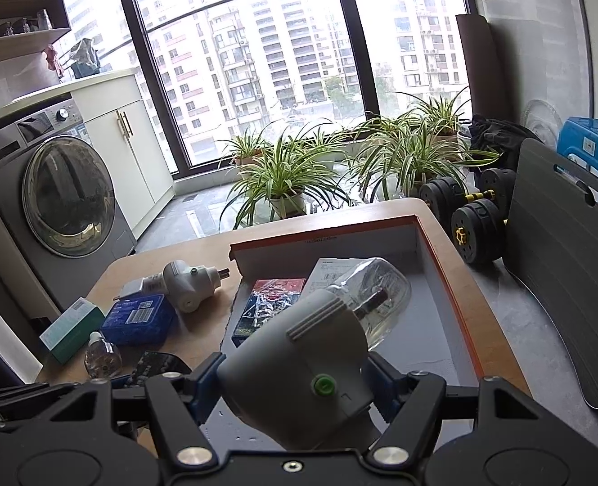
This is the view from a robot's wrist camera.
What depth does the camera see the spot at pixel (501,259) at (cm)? 88.9cm
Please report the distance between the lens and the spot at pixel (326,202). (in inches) 51.0in
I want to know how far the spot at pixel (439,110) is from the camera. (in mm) 1485mm
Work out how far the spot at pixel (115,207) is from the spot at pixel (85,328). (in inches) 44.9in
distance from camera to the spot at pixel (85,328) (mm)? 391mm
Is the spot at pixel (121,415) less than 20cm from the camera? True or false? True
